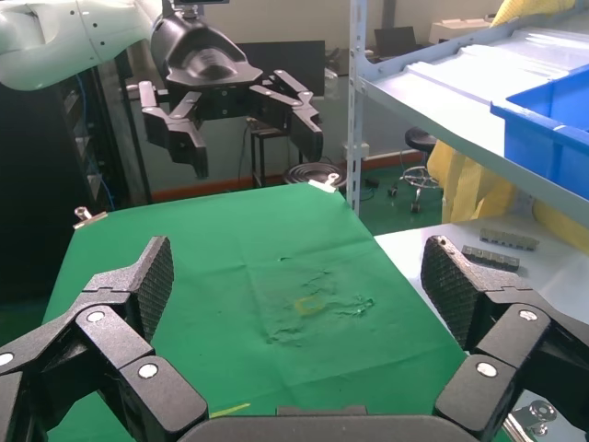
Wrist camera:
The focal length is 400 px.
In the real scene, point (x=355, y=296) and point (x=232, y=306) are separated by 19.6 centimeters, point to point.
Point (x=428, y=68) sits 73.2 centimeters from the camera.
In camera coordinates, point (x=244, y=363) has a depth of 53.7 centimeters.
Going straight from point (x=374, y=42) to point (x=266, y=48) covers 75.9 centimeters.
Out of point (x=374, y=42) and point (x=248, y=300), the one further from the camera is point (x=374, y=42).
